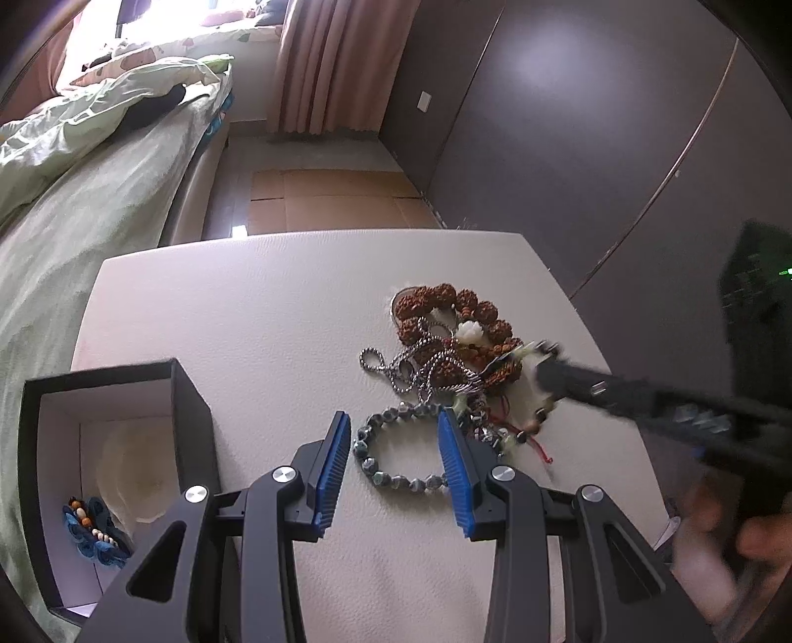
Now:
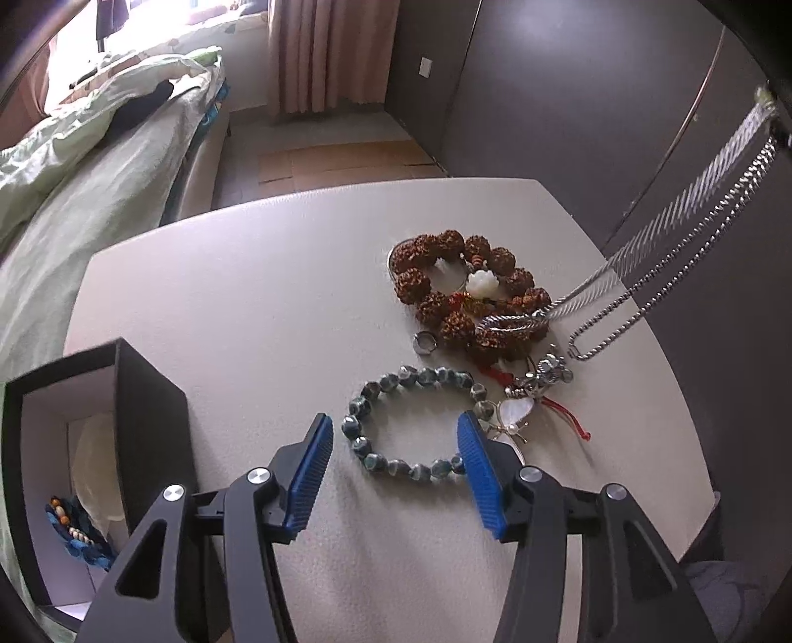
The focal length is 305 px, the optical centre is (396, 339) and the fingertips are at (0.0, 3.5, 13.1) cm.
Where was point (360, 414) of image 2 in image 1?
[367, 439]
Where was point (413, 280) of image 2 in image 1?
[415, 328]
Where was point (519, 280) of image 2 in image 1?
[500, 330]
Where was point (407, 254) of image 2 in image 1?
[410, 304]
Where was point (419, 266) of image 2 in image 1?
[419, 315]
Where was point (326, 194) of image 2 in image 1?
[336, 235]
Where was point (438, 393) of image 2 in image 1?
[430, 425]
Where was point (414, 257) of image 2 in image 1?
[416, 307]
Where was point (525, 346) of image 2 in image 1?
[501, 386]
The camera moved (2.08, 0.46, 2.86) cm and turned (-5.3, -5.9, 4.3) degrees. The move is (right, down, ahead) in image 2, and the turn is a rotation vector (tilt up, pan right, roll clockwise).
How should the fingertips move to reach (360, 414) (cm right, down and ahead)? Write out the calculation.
Same point in image 1: (367, 439)
Lens distortion: small
With the camera's turn undone = (367, 439) rotated by (5.3, 5.9, -4.3) degrees = (405, 409)
Parallax in x = 405 - 360 = 45 px
Pixels from centre = 405 - 396 = 9 px
Depth = (focal length · move right - pixels from centre · move ahead) / parallax = (305 · 2.08 - 9 · 2.86) / 45 = (634.4 - 25.74) / 45 = 608.66 / 45 = 13.5 cm
Right of the camera = (x - centre x) · depth / focal length = (360 - 396) · 13.5 / 305 = -1.6 cm
Down from the camera = (y - centre y) · depth / focal length = (414 - 339) · 13.5 / 305 = 3.3 cm
Offset = (right, down, depth) - fingertips = (-1.6, 3.3, 13.5) - (0.0, 3.5, 13.1) = (-1.6, -0.2, 0.4) cm
Between the fingers? yes
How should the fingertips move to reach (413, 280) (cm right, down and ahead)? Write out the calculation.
Same point in image 1: (415, 328)
Lens distortion: small
With the camera's turn undone = (415, 328) rotated by (5.3, 5.9, -4.3) degrees = (445, 297)
Parallax in x = 445 - 413 = 32 px
Pixels from centre = 445 - 396 = 49 px
Depth = (focal length · move right - pixels from centre · move ahead) / parallax = (305 · 2.08 - 49 · 2.86) / 32 = (634.4 - 140.14) / 32 = 494.26 / 32 = 15.4 cm
Right of the camera = (x - centre x) · depth / focal length = (413 - 396) · 15.4 / 305 = 0.9 cm
Down from the camera = (y - centre y) · depth / focal length = (280 - 339) · 15.4 / 305 = -3.0 cm
Offset = (right, down, depth) - fingertips = (0.9, -3.0, 15.4) - (0.0, 3.5, 13.1) = (0.9, -6.5, 2.3) cm
Between the fingers? no
